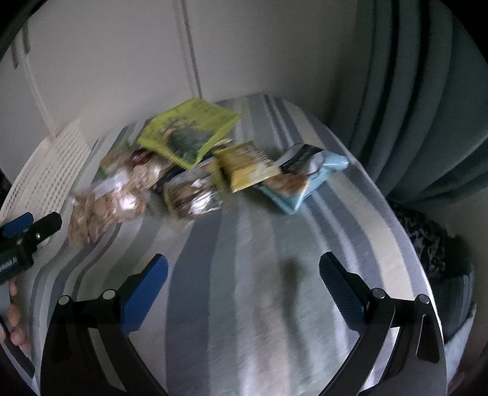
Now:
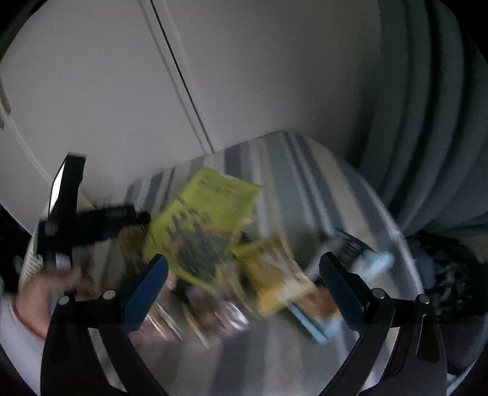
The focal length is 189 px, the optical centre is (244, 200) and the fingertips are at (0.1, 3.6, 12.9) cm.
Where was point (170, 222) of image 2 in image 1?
[166, 120]
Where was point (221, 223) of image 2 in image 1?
[206, 126]
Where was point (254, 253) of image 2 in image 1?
[231, 150]
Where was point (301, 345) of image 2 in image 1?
[270, 217]
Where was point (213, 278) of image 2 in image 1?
[194, 161]
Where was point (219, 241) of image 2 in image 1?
[203, 135]
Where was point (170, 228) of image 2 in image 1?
[165, 123]
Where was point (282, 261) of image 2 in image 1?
[254, 152]
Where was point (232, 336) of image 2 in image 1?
[205, 218]
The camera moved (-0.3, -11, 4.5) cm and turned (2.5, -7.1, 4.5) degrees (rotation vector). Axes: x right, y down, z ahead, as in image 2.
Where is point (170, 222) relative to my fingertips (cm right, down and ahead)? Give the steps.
Same point in image 1: (166, 120)
Lens distortion: too large to triangulate
Estimated depth ≈ 18.6 cm
Right of the camera ≈ -7.7 cm
Down from the camera ≈ 2.3 cm
From the fingertips = (right, down, depth) - fingertips = (-7.7, 2.3, 18.6) - (0.1, 3.6, 12.9) = (-7.8, -1.3, 5.7) cm
Would closing now pinch that exact spot? no
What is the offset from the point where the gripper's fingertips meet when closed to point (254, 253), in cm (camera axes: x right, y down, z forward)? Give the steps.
Same point in image 1: (231, 150)
Lens distortion: small
Corrected for the turn = (231, 150) rotated by (-2.5, 7.1, -4.5) degrees = (251, 159)
Parallax in y = 159 - 253 = -94 px
Pixels from centre = 159 - 200 = -41 px
Depth = (focal length * move down - pixels from centre * move ahead) / parallax = (189 * (-11) - (-41) * 4.5) / (-94) = (-2079 - (-184.5)) / (-94) = -1894.5 / (-94) = 20.2 cm
Right of the camera ≈ 1.1 cm
Down from the camera ≈ 5.9 cm
From the fingertips = (right, down, depth) - fingertips = (1.1, 5.9, 20.2) - (0.1, 3.6, 12.9) = (1.0, 2.3, 7.3) cm
Would closing now pinch that exact spot? no
